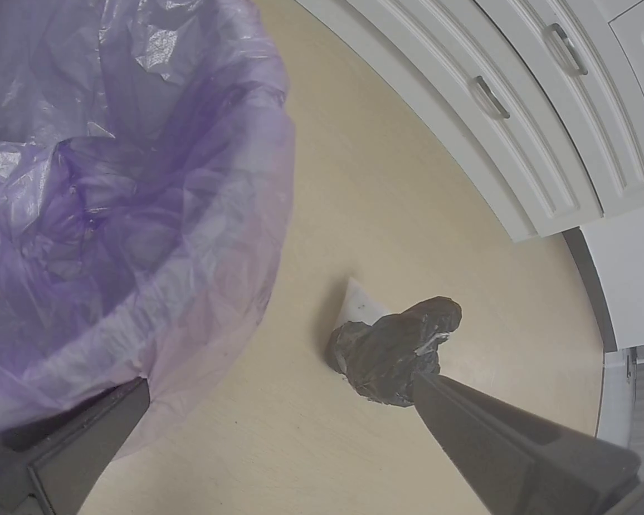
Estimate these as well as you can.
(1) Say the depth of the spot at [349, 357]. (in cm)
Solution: It's about 30.7cm away.
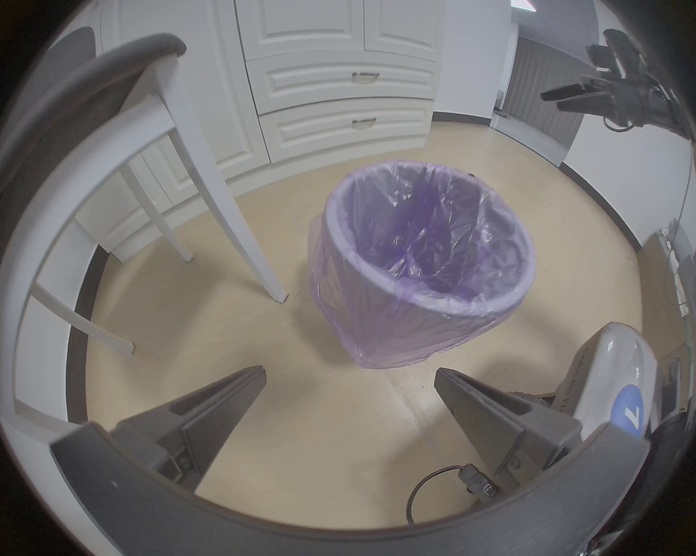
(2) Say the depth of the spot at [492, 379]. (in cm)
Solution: It's about 28.4cm away.
